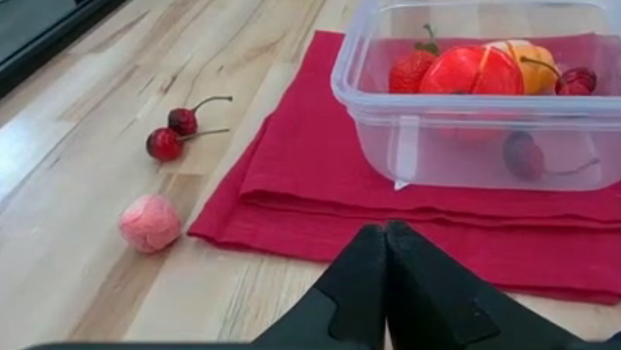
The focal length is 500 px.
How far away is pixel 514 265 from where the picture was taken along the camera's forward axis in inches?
9.51

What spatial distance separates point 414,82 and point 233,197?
14.2 cm

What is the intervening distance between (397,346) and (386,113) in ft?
0.56

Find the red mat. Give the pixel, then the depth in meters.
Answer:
(296,183), 0.298 meters

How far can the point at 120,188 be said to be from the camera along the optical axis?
331mm

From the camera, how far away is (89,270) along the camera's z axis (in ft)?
0.91

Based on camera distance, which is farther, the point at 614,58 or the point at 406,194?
the point at 614,58

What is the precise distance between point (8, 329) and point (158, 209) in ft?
0.29

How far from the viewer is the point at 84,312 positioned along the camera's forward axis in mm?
255

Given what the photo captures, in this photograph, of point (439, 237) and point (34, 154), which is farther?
point (34, 154)

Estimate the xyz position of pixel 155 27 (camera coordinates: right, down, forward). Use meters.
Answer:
(-0.167, -0.160, 0.543)

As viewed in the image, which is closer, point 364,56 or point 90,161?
point 364,56

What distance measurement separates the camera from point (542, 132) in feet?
0.79

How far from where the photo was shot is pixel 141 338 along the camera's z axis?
0.24m

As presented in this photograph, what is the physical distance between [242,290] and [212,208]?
0.06m

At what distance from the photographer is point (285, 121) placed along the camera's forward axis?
35.5 centimetres

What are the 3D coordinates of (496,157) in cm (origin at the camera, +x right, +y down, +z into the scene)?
(9.8, -1.0, 26.0)

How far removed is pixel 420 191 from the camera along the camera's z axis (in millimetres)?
286
